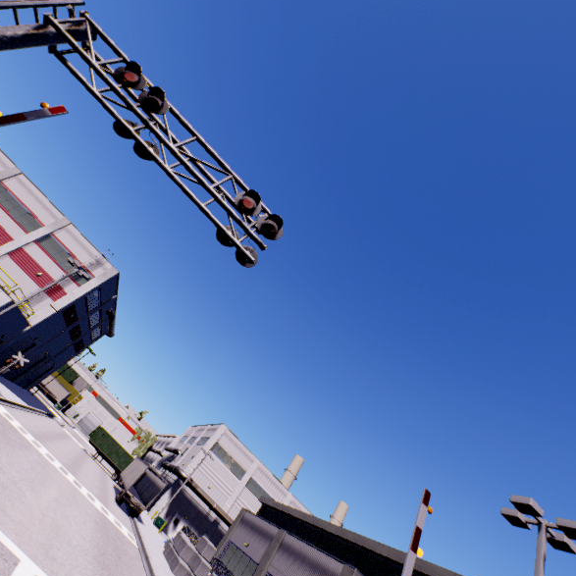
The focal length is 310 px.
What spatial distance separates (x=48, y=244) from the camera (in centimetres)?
3485

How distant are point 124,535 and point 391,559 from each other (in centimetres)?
1973

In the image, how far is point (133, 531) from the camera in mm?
25887

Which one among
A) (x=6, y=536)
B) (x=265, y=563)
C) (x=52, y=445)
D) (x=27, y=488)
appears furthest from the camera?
(x=52, y=445)

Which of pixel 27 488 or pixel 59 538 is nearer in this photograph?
pixel 59 538

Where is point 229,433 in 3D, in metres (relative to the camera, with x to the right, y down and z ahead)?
(-9.81, 23.72, 51.80)

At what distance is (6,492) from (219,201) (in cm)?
1343

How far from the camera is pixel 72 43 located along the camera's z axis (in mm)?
7476

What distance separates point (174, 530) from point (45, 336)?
31.6 metres

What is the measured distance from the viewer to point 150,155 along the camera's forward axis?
8.31 metres

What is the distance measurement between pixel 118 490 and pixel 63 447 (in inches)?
546

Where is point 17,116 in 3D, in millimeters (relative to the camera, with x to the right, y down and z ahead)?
(-7028, -4461, 7936)

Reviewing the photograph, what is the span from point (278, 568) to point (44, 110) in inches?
1079

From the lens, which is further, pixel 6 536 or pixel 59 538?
pixel 59 538

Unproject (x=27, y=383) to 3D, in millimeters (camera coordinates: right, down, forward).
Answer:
(-39147, 14177, 46716)

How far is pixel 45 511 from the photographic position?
13.1 metres

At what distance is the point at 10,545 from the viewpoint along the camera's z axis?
8.76 meters

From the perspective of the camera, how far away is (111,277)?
36484mm

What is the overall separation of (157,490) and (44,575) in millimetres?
28600

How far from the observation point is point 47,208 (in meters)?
36.1

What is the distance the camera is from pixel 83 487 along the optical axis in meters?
24.1

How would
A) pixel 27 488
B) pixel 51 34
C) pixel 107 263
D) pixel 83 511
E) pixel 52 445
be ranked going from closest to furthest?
pixel 51 34 < pixel 27 488 < pixel 83 511 < pixel 52 445 < pixel 107 263
